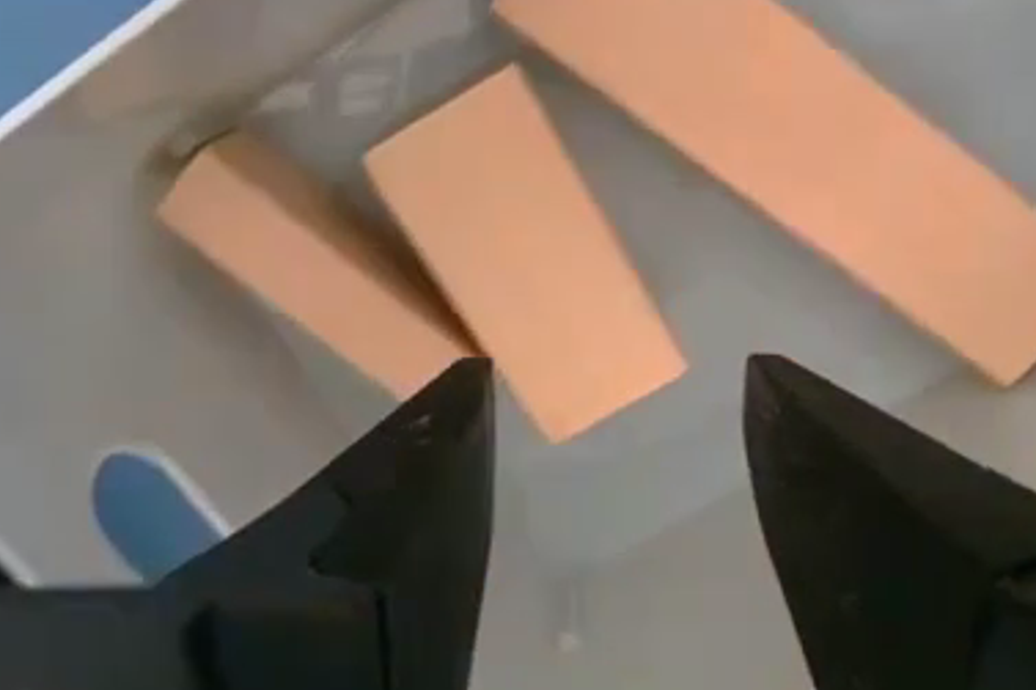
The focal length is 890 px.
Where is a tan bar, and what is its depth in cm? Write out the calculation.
Position in the image: (633, 4)
Edges: (751, 202), (855, 64)
Apparent span = sqrt((855 - 751)**2 + (202 - 64)**2) = 173 px
Real span ~ 2.8 cm
Depth = focal length * real span / apparent span = 890 * 2.8 / 173 = 14.4 cm
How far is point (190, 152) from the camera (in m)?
0.16
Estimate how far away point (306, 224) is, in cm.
15.1
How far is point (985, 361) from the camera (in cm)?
16.2
